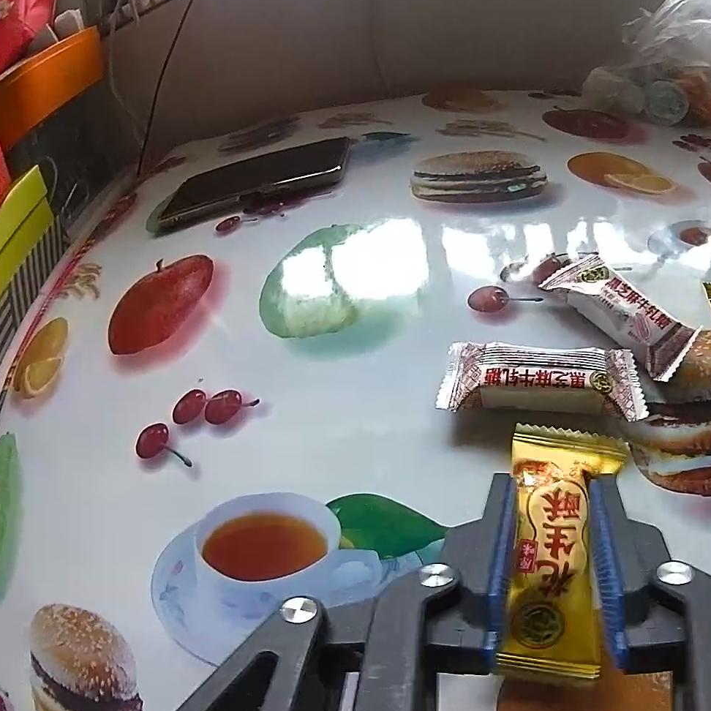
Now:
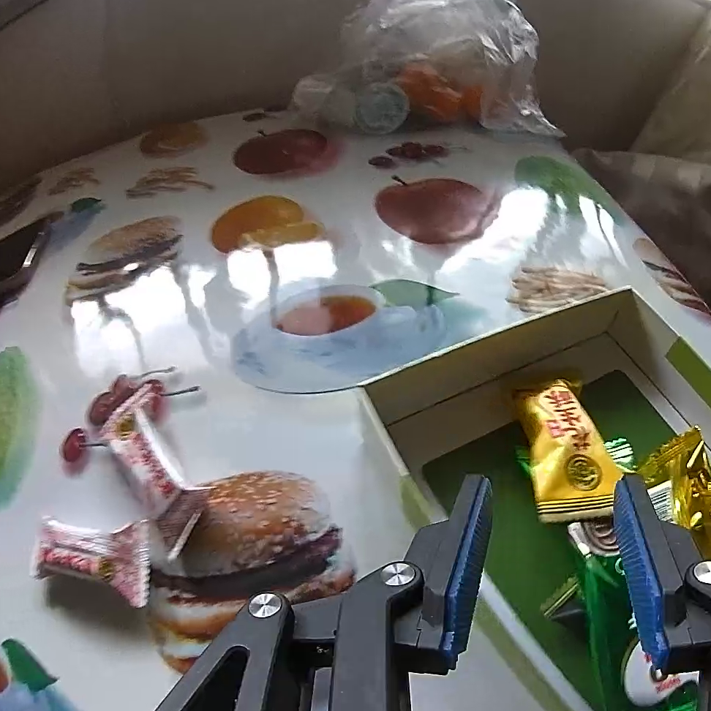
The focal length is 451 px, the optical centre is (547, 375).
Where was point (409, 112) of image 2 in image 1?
[688, 109]
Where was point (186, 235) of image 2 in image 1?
[544, 167]
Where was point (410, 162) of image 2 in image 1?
[704, 148]
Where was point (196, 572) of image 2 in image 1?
[675, 399]
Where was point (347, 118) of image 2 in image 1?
[637, 106]
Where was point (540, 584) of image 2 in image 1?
out of view
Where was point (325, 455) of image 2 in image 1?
out of view
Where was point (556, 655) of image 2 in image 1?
out of view
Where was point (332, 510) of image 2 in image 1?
out of view
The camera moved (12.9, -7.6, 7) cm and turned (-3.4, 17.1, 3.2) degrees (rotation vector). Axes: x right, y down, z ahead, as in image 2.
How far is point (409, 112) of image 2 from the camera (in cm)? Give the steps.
Same point in image 1: (688, 109)
Lens distortion: too large to triangulate
Depth ~ 33.0 cm
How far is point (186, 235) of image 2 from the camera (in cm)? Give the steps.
Same point in image 1: (544, 167)
Lens distortion: too large to triangulate
Depth ~ 20.5 cm
